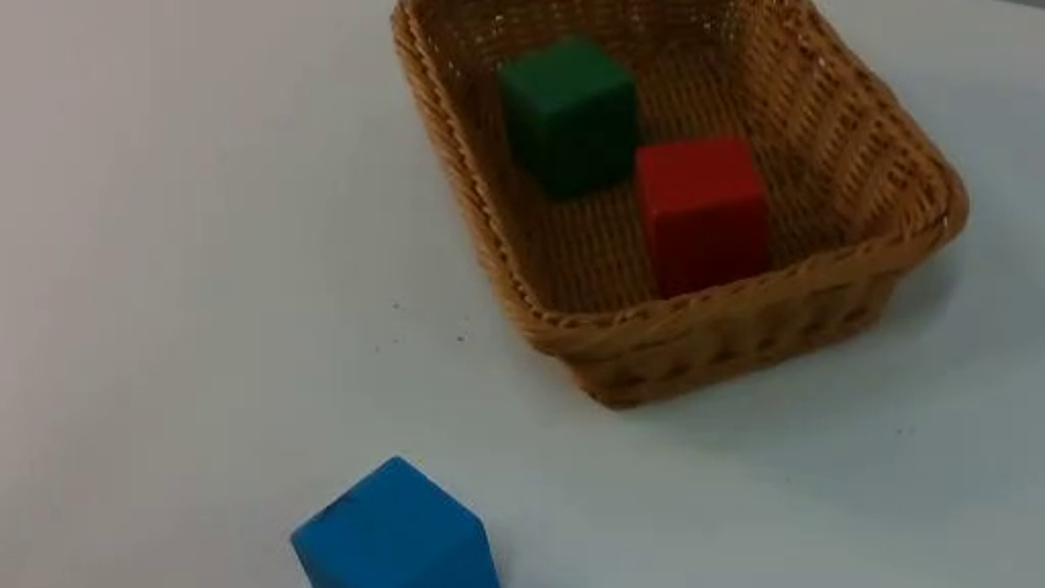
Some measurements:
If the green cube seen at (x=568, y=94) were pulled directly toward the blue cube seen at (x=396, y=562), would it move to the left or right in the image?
left
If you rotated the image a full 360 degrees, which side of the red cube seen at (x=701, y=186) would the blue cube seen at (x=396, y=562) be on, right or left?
left
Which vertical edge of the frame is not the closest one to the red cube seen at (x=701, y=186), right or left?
left
